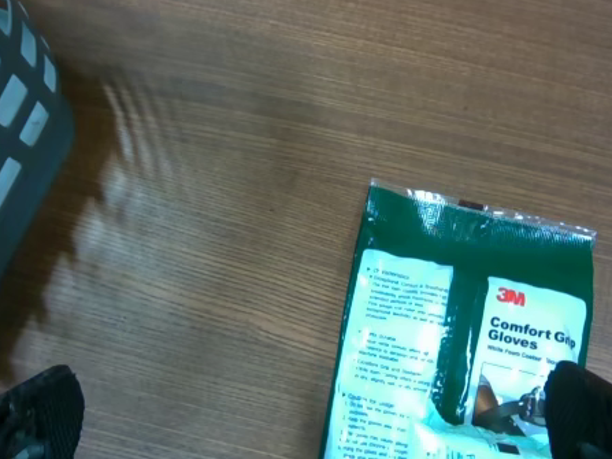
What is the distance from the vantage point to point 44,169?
26.4 cm

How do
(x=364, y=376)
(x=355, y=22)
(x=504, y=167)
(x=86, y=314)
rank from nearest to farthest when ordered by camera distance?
1. (x=364, y=376)
2. (x=86, y=314)
3. (x=504, y=167)
4. (x=355, y=22)

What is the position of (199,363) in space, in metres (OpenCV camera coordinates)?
(-0.060, 0.076, 0.252)

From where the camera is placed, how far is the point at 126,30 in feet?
0.999

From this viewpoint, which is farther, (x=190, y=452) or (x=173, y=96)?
(x=173, y=96)

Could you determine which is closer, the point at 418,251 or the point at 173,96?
the point at 418,251

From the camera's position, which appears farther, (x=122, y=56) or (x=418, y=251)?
(x=122, y=56)

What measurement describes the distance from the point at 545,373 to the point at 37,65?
312mm

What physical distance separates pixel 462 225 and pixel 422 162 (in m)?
0.049

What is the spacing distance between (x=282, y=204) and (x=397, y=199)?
70 millimetres

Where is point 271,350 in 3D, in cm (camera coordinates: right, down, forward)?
(-1.9, 6.9, 25.4)

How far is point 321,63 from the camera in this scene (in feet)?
0.981

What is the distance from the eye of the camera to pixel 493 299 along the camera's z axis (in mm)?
243

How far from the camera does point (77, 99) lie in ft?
0.958

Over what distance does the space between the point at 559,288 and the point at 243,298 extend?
18.1 centimetres

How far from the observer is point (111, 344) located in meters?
0.255

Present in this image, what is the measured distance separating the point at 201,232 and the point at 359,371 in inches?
4.83

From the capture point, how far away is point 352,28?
306 mm

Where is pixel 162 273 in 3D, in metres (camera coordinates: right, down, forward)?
(-0.085, 0.026, 0.265)

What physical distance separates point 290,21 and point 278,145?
0.306 ft

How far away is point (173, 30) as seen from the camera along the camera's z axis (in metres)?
0.305

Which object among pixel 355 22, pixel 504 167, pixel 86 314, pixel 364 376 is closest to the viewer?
pixel 364 376

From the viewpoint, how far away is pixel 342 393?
234 millimetres
